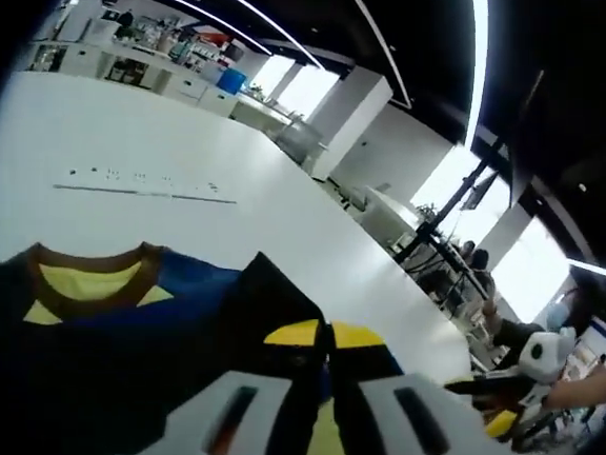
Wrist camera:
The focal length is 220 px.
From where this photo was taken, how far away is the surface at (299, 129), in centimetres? I'd say 273.7 cm.
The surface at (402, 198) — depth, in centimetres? Its depth is about 449.9 cm.
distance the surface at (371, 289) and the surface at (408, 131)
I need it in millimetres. I'd say 5186 mm.
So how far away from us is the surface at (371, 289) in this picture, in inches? Somewhere near 15.6 in.
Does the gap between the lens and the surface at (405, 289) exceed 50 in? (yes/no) no
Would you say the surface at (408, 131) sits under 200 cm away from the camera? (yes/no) no
